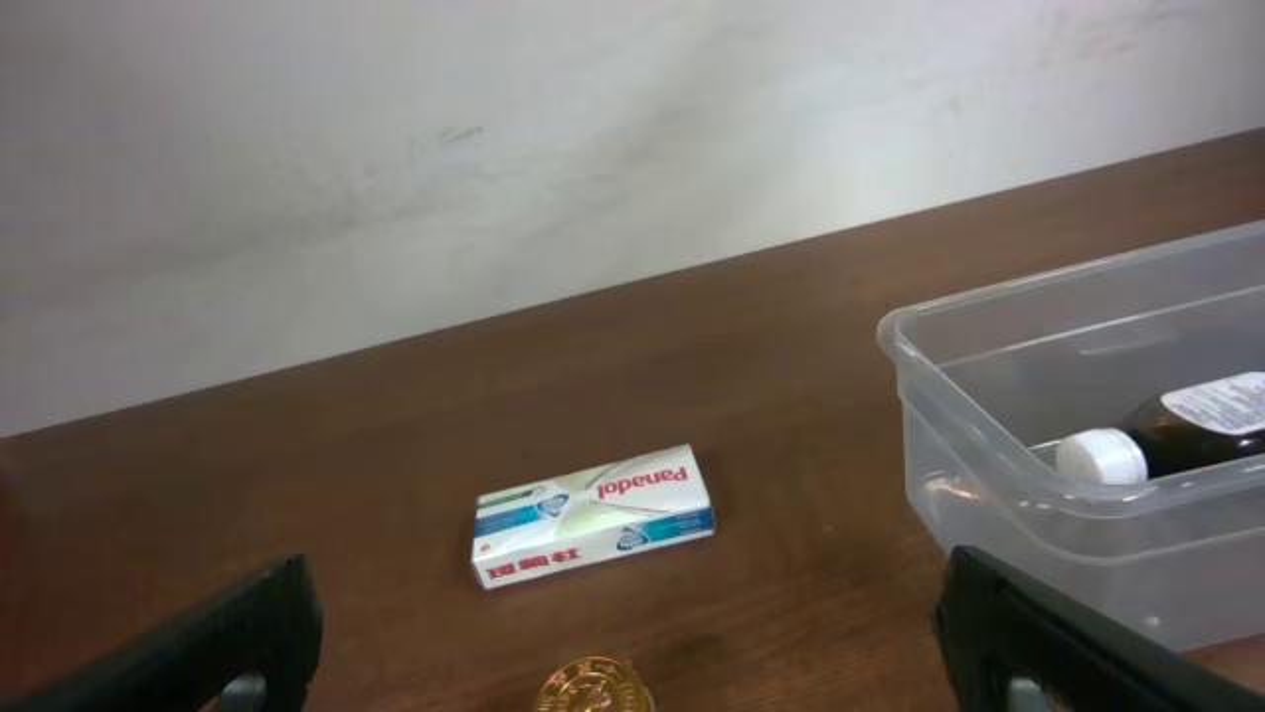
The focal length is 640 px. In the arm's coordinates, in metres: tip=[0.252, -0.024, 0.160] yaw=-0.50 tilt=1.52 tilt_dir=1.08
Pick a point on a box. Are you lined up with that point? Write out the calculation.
Box: pixel (617, 511)
Spot straight below the gripper: below the image
Gap right in the image ≈ -0.036 m
Gap up in the image ≈ 0.181 m
Image right, in the arm's axes = (cos(yaw), sin(yaw)) = (cos(-0.50), sin(-0.50)) = (0.878, -0.479)
Image up, in the arm's axes = (-sin(yaw), cos(yaw)) = (0.479, 0.878)
Move = gap right × image right + gap up × image up = -0.036 × (0.878, -0.479) + 0.181 × (0.479, 0.878) = (0.055, 0.176) m
Target = tip + move = (0.252, -0.024) + (0.055, 0.176) = (0.307, 0.152) m
Distance to move = √(0.055² + 0.176²) = 0.184 m
Lined up (within 0.02 m)? 0.184 ≥ 0.02, so no
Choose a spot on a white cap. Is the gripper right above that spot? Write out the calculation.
White cap: pixel (1099, 457)
Spot straight below the gripper: below the image
Gap right in the image ≈ 0.183 m
Gap up in the image ≈ 0.157 m
Image right, in the arm's axes = (cos(yaw), sin(yaw)) = (cos(-0.50), sin(-0.50)) = (0.878, -0.479)
Image up, in the arm's axes = (-sin(yaw), cos(yaw)) = (0.479, 0.878)
Move = gap right × image right + gap up × image up = 0.183 × (0.878, -0.479) + 0.157 × (0.479, 0.878) = (0.236, 0.050) m
Target = tip + move = (0.252, -0.024) + (0.236, 0.050) = (0.488, 0.026) m
Distance to move = √(0.236² + 0.050²) = 0.241 m
Lined up (within 0.02 m)? 0.241 ≥ 0.02, so no
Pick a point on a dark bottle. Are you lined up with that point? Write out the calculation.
Dark bottle: pixel (1196, 428)
Spot straight below the gripper: below the image
Gap right in the image ≈ 0.226 m
Gap up in the image ≈ 0.162 m
Image right, in the arm's axes = (cos(yaw), sin(yaw)) = (cos(-0.50), sin(-0.50)) = (0.878, -0.479)
Image up, in the arm's axes = (-sin(yaw), cos(yaw)) = (0.479, 0.878)
Move = gap right × image right + gap up × image up = 0.226 × (0.878, -0.479) + 0.162 × (0.479, 0.878) = (0.276, 0.034) m
Target = tip + move = (0.252, -0.024) + (0.276, 0.034) = (0.528, 0.010) m
Distance to move = √(0.276² + 0.034²) = 0.278 m
Lined up (within 0.02 m)? 0.278 ≥ 0.02, so no
